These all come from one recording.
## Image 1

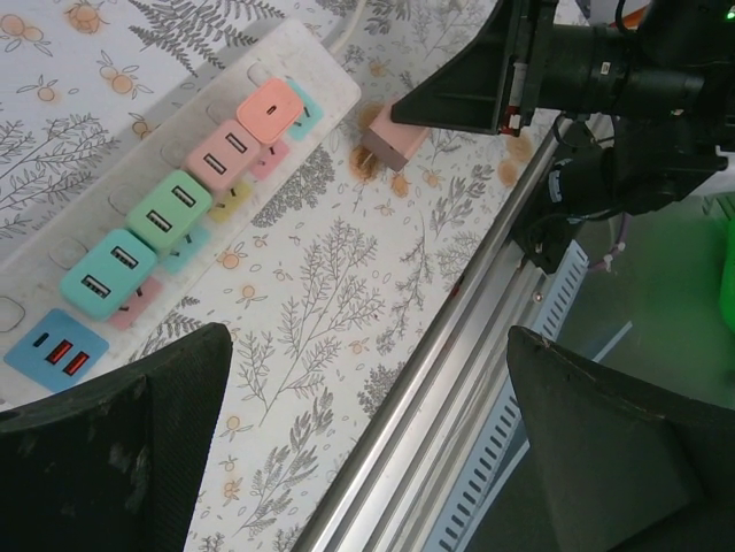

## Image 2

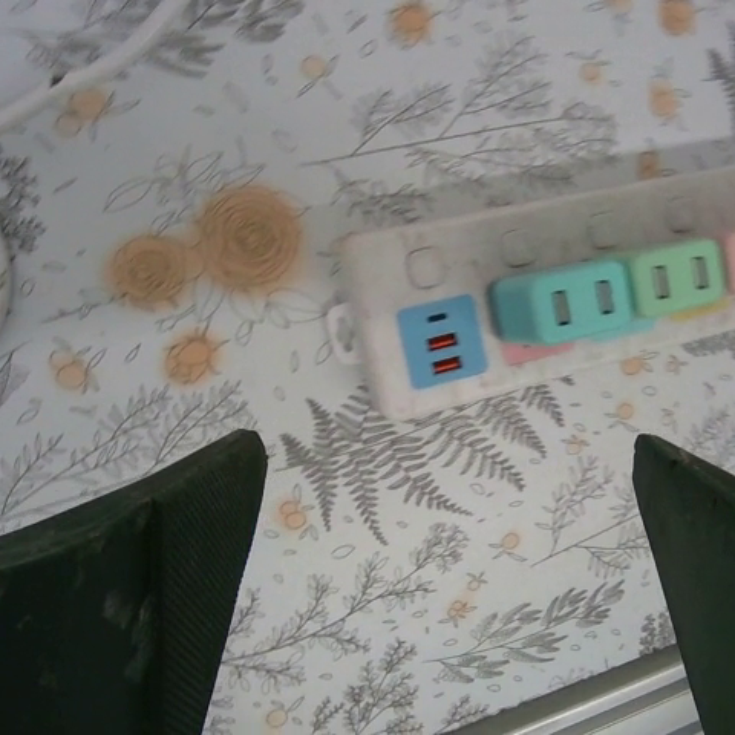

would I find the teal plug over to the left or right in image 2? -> Right
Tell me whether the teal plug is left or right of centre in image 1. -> Left
